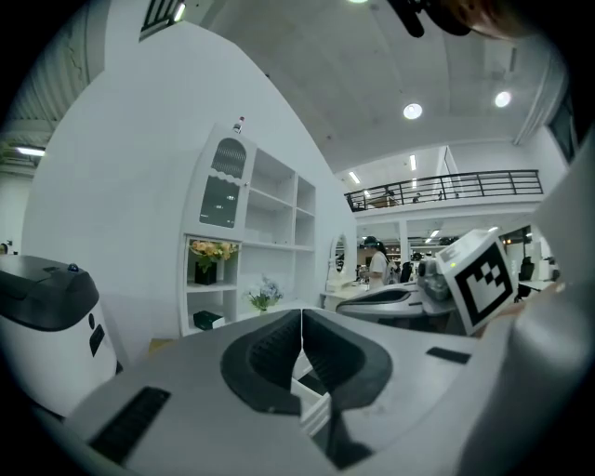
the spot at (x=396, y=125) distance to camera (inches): 129.7
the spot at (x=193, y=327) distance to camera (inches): 22.8
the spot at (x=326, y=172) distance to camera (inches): 79.6
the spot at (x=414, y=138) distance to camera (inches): 129.6
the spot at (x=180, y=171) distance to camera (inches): 26.2
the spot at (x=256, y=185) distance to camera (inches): 42.6
